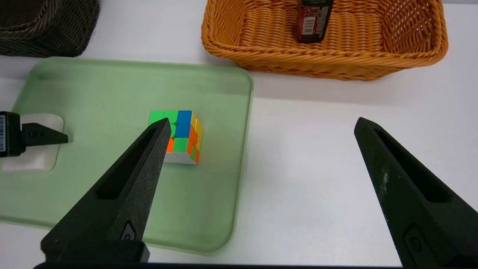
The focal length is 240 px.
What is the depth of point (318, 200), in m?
0.311
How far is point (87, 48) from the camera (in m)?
0.439
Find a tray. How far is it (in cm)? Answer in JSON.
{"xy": [103, 93], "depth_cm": 39.7}
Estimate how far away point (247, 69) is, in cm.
38.9
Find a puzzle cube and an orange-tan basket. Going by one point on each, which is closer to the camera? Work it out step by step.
Puzzle cube: pixel (183, 151), depth ~ 29.0 cm
Orange-tan basket: pixel (385, 36), depth ~ 37.3 cm
Compare the depths: 29.0 < 37.3
Closer: puzzle cube
